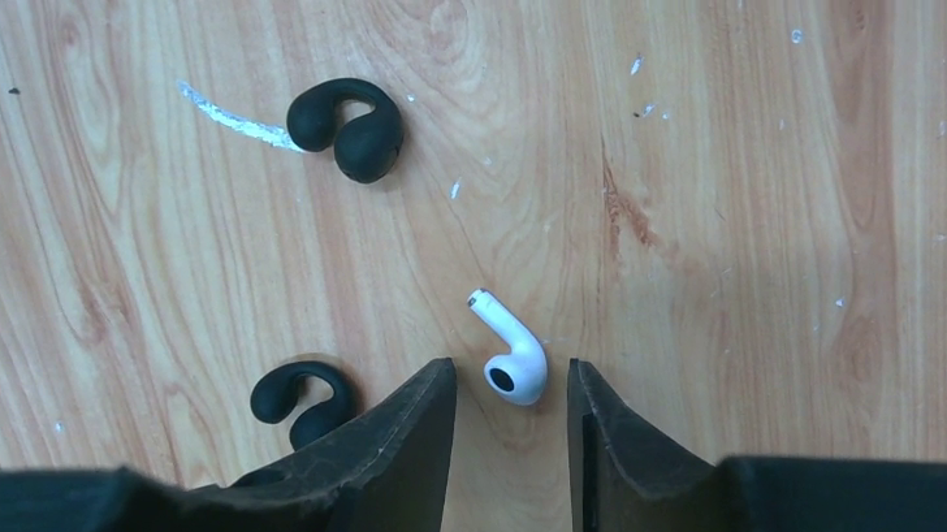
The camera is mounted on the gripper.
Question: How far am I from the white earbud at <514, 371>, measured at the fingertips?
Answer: 0.4 cm

